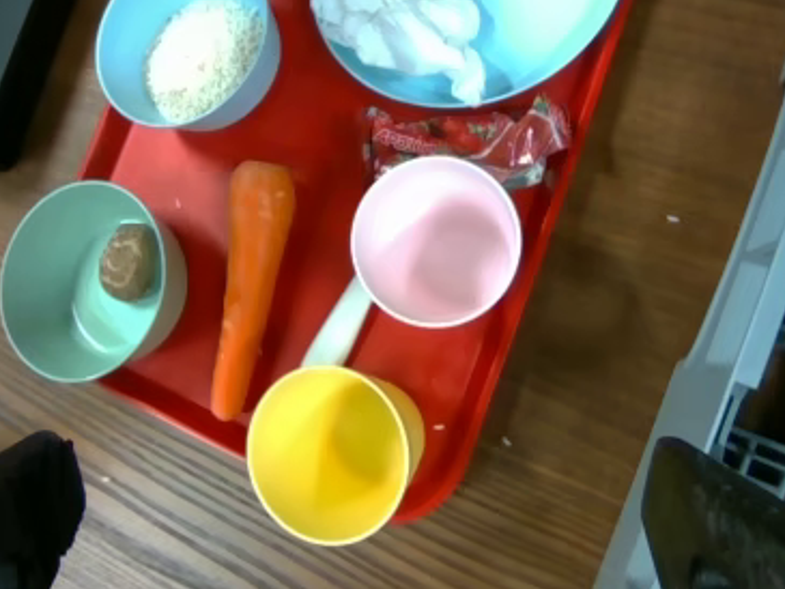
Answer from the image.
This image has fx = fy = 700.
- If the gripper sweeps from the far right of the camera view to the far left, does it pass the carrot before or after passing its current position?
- after
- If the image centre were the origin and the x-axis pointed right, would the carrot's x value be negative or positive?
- negative
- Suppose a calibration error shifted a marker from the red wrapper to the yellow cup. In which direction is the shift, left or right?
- left
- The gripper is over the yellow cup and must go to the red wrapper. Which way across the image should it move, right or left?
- right
